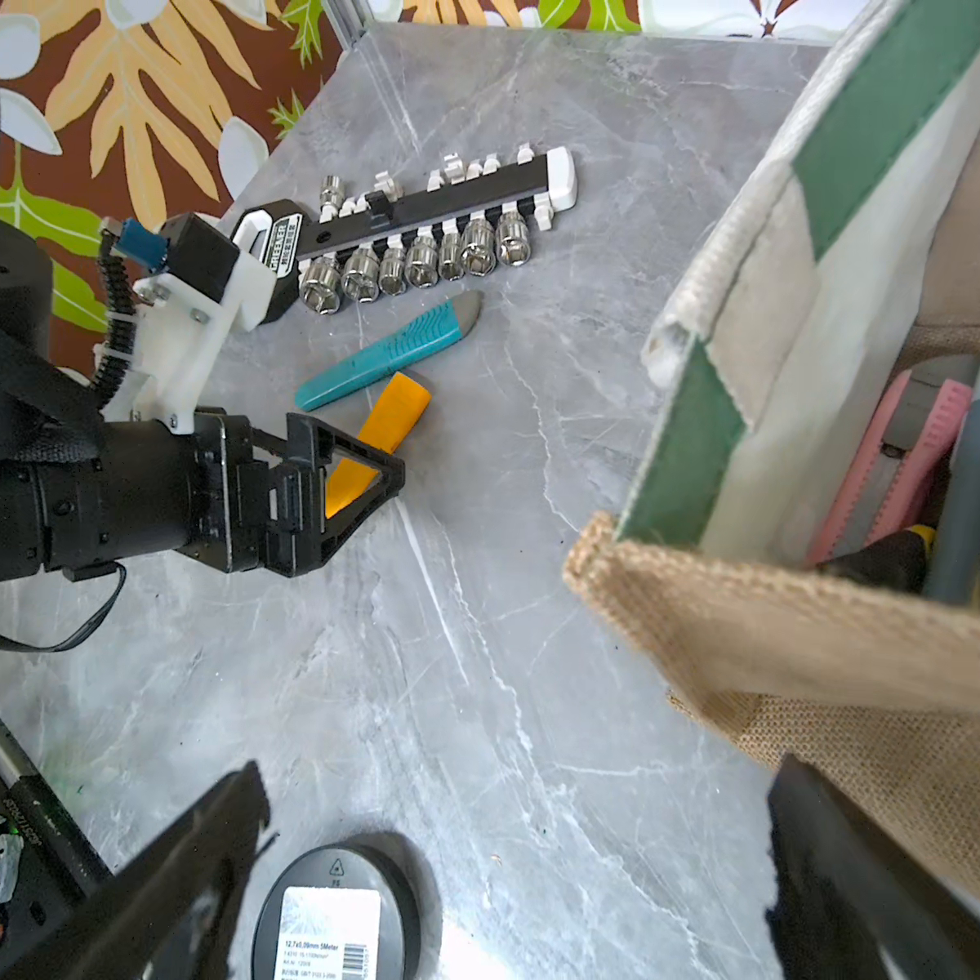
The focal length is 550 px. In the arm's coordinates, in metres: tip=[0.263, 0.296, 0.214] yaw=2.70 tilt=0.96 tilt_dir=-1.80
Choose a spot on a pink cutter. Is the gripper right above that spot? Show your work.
Pink cutter: at (887, 476)
Where the gripper would land: (622, 791)
Offset right in the image ~ 0.140 m
Offset up in the image ~ 0.130 m
Image right, in the arm's axes = (cos(yaw), sin(yaw)) = (cos(2.70), sin(2.70)) = (-0.904, 0.427)
Image up, in the arm's axes = (-sin(yaw), cos(yaw)) = (-0.427, -0.904)
Move = offset right * image right + offset up * image up = 0.140 * (-0.904, 0.427) + 0.130 * (-0.427, -0.904) = (-0.182, -0.058) m
Goal = tip + move = (0.263, 0.296) + (-0.182, -0.058) = (0.081, 0.238) m
Length of the move = sqrt((-0.182)**2 + (-0.058)**2) = 0.191 m
Lined up (within 0.02 m)? 0.191 >= 0.02, so no
